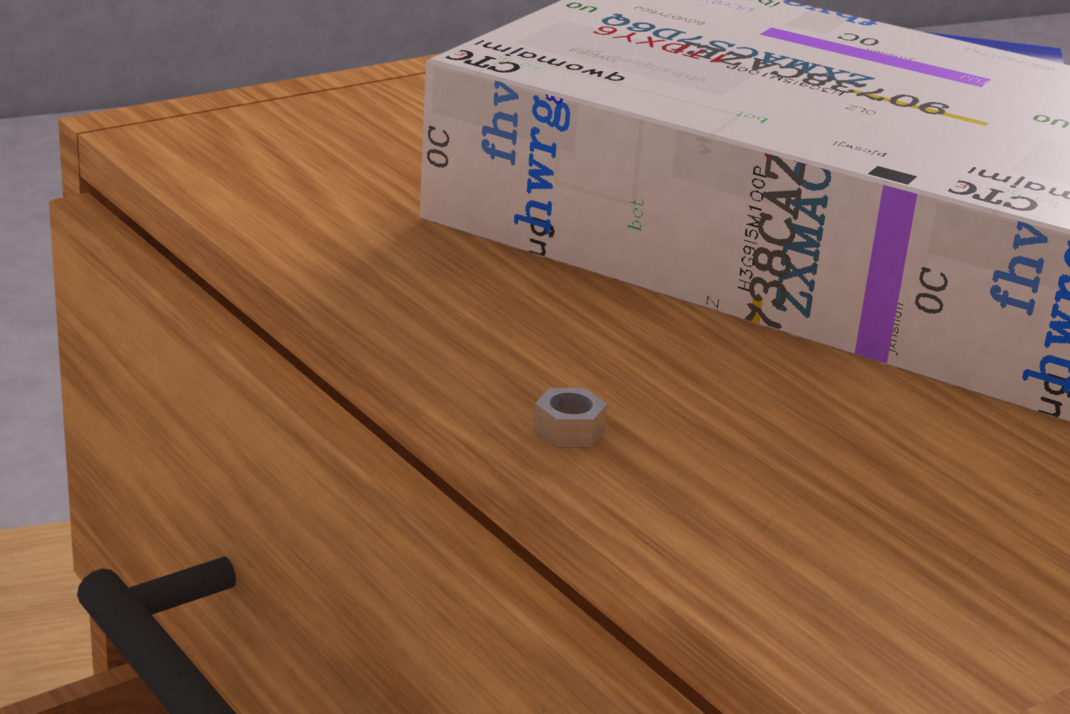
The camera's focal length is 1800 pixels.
(1) Let me know the depth of point column 166, row 371. A rough figure will do. Tell me briefly.
Solution: It's 45 cm away.
(2) Tell me the distance between the camera and point column 81, row 219. A rough figure will do. Tell me briefly.
Solution: Somewhere near 48 cm.
(3) how about the nut @ column 569, row 417, is it farther than 65 cm from the camera
Solution: No.
(4) From point column 81, row 219, how far is the nut @ column 569, row 417? A rough figure will do. Tell me briefly.
Solution: 18 cm or so.
(5) Which is farther out, point column 831, row 357 or point column 252, row 325? Tell me briefly.
Solution: Point column 252, row 325 is further.
(6) Depth reading at point column 501, row 42? A rough figure will do. Tell me briefly.
Solution: Point column 501, row 42 sits about 45 cm away.
